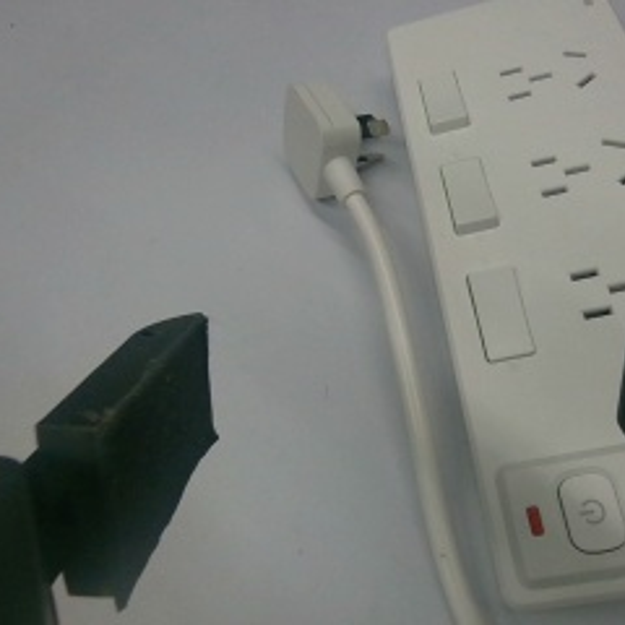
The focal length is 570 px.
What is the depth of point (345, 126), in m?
0.202
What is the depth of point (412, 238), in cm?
21.3
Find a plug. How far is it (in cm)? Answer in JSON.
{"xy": [329, 134], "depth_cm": 20.0}
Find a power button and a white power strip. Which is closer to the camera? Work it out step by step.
Power button: pixel (589, 496), depth: about 13.7 cm
White power strip: pixel (576, 230), depth: about 17.2 cm
Comparison: 13.7 < 17.2
Answer: power button
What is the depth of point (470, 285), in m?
0.171
